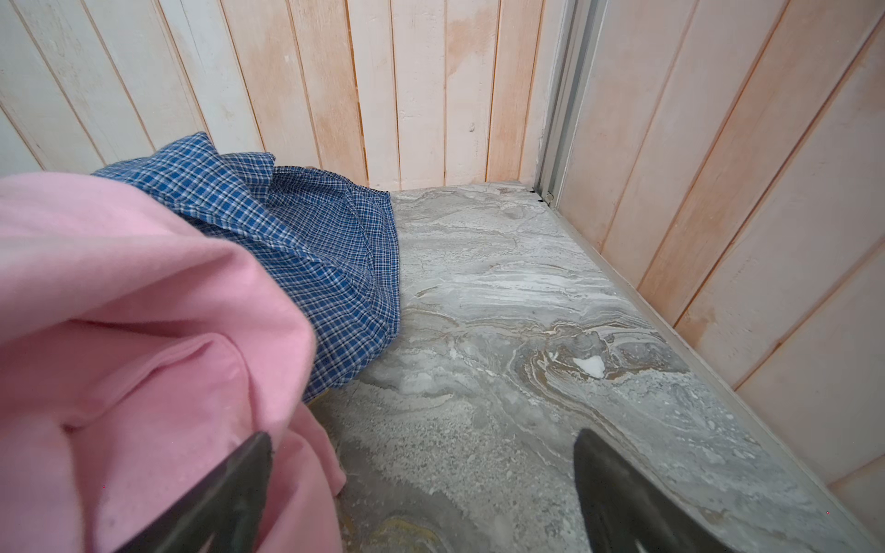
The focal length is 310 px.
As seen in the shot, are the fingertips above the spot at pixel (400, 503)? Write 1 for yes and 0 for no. 1
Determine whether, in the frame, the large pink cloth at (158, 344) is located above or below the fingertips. above
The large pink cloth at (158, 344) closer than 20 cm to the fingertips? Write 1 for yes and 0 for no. 1
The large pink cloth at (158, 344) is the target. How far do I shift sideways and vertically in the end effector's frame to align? left 8.4 cm and up 2.3 cm
